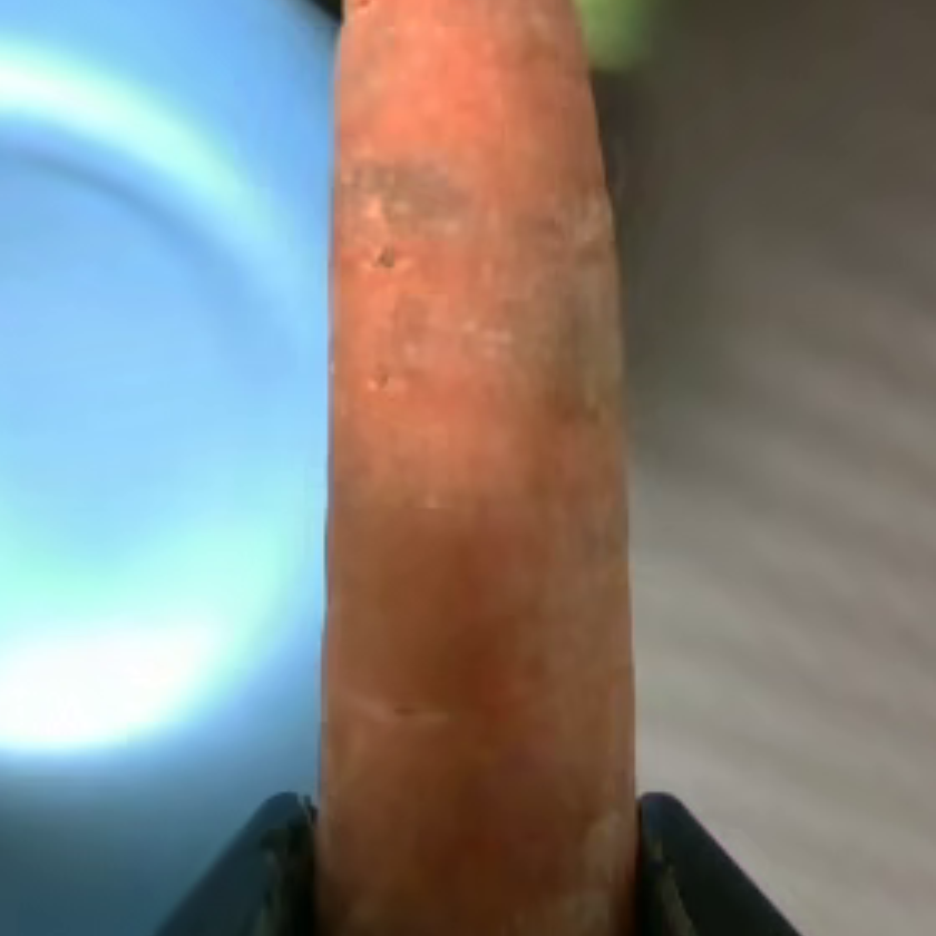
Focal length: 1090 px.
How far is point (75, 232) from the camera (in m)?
0.214
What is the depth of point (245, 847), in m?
0.081
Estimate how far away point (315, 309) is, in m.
0.218
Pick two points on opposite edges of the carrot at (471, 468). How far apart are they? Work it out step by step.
Actual size ≈ 2.4 cm
Edge pixels: (332, 468), (623, 468)
Apparent size = 623 - 332 = 291 px
